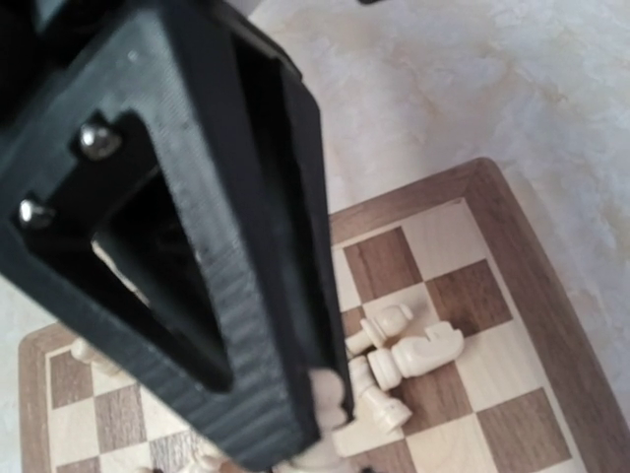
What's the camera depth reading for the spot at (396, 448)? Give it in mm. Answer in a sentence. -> From where the picture was taken, the spot at (396, 448) is about 193 mm away.
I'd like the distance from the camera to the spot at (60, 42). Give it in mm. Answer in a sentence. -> From where the picture was taken, the spot at (60, 42) is about 75 mm away.
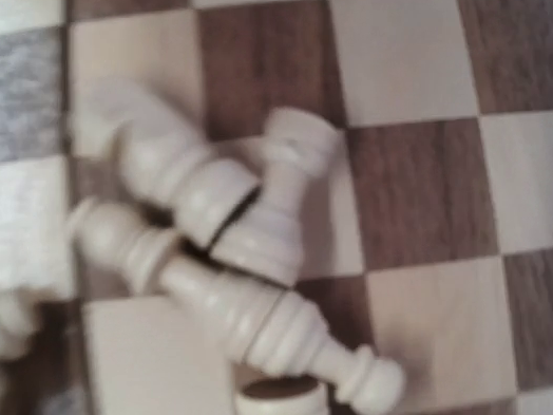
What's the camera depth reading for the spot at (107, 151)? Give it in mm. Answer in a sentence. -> From where the picture was taken, the spot at (107, 151) is about 98 mm away.
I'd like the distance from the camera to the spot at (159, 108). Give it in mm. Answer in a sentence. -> From where the picture was taken, the spot at (159, 108) is about 100 mm away.
